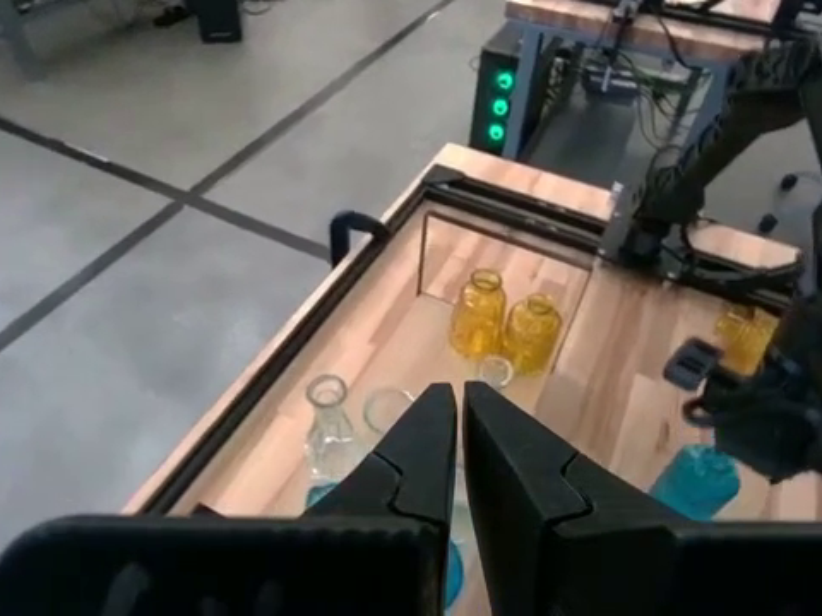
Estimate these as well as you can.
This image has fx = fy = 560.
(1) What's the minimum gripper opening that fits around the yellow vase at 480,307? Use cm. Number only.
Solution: 5.7
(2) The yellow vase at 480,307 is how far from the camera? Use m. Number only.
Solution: 0.623
